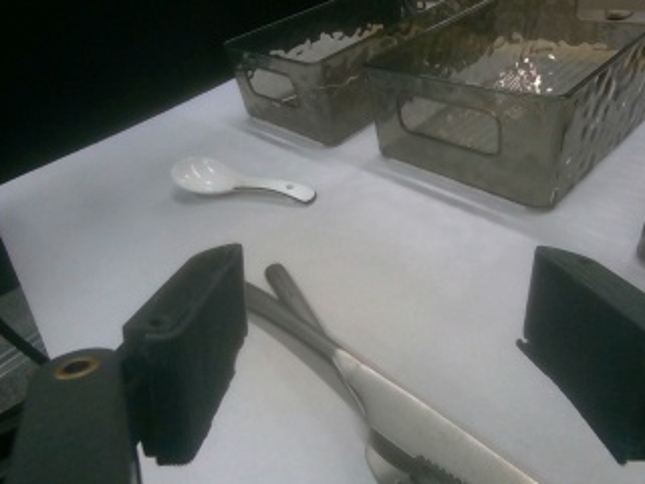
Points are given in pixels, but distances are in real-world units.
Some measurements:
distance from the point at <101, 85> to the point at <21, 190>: 680 mm.
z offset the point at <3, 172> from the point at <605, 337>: 1134 mm.
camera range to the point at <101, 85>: 1044 mm.
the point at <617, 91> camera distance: 262 mm.
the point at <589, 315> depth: 77 mm.
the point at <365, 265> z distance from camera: 273 mm.
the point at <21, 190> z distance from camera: 472 mm.
